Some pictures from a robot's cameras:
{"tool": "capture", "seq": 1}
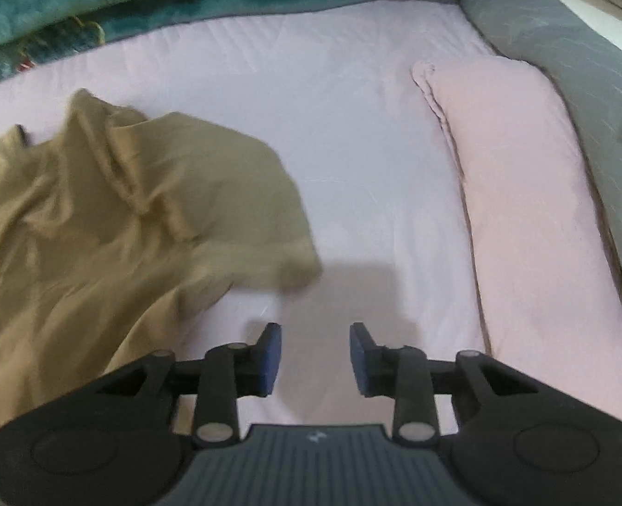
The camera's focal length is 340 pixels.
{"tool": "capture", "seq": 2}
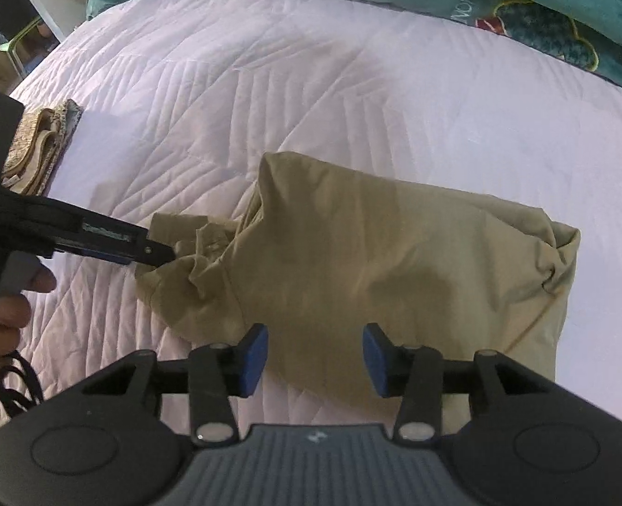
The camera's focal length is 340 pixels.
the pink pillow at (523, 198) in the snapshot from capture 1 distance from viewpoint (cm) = 25.3
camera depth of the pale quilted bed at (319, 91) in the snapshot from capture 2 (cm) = 32.4
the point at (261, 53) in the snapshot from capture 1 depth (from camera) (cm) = 34.5
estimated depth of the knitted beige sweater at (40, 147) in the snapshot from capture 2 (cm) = 31.5
